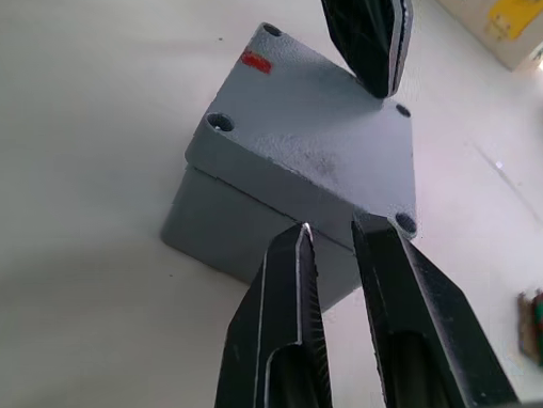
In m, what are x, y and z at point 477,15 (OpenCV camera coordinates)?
(0.260, -0.238, 0.523)

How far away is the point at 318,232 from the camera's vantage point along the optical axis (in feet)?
0.392

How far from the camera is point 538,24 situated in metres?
0.484

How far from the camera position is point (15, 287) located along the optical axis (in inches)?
4.65

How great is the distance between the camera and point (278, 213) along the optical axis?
0.387 ft

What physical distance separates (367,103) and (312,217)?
57 mm

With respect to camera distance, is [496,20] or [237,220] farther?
[496,20]

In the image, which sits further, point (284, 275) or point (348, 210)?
point (348, 210)

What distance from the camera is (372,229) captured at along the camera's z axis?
0.288 ft

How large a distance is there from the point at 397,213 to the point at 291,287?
54 mm

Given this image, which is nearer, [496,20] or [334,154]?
[334,154]

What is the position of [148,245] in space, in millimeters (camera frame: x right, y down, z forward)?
(-42, 14, 144)

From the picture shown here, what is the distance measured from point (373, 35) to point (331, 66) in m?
0.018

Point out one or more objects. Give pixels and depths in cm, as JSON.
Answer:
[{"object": "grey lid", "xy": [317, 146], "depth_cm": 12.1}, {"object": "grey box", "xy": [243, 222], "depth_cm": 12.4}]

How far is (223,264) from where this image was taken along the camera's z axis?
140mm

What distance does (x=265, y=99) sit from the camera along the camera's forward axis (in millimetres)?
127

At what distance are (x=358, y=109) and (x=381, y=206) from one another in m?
0.045

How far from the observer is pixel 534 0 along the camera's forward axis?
481 mm
